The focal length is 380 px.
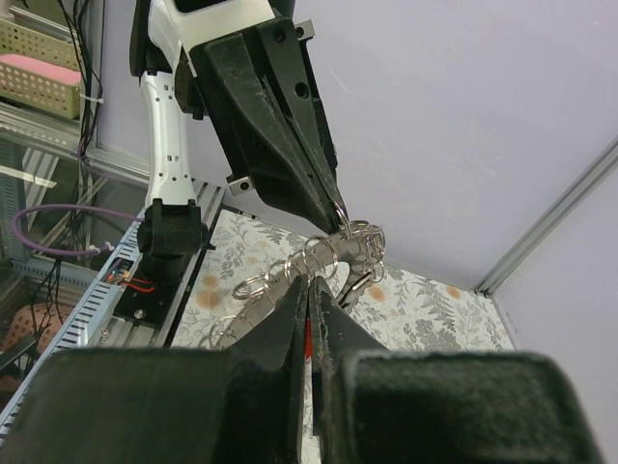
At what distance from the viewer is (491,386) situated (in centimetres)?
3.2

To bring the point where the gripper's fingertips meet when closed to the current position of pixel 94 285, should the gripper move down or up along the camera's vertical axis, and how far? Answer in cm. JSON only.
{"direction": "down", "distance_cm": 5.4}

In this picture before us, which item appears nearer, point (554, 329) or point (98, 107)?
point (98, 107)

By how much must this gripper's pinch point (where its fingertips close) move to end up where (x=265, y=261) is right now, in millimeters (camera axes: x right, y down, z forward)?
(-92, 30, 590)

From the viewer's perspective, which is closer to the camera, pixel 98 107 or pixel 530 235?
pixel 98 107

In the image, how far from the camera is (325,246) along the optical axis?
0.635 ft

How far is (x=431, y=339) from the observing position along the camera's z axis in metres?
0.756

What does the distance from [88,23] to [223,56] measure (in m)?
0.618

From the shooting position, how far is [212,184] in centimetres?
85.8

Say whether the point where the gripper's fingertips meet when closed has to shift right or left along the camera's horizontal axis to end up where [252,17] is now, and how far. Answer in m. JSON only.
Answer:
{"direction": "left", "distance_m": 0.034}

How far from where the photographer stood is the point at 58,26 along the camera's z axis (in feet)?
3.414

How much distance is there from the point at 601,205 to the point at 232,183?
2.732 feet

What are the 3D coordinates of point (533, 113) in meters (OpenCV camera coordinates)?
(0.437, -0.242, 0.739)

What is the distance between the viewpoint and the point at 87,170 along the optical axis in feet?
2.551

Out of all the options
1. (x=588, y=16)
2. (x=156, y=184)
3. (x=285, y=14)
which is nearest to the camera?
(x=285, y=14)

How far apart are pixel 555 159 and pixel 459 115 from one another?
242 millimetres

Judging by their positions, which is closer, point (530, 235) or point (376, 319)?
point (376, 319)

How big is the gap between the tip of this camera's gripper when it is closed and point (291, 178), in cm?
7.8

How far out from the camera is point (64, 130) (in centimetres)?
79.9

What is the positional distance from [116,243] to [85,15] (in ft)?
1.283

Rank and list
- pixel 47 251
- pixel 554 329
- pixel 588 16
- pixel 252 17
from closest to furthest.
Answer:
pixel 252 17
pixel 47 251
pixel 588 16
pixel 554 329

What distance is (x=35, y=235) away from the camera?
1.951ft

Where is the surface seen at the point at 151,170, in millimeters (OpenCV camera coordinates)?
(-225, -92, 525)

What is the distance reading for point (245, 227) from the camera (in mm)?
793

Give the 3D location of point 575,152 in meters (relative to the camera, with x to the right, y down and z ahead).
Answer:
(0.551, -0.176, 0.784)

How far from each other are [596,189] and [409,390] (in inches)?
38.44

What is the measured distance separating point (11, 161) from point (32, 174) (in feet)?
0.151
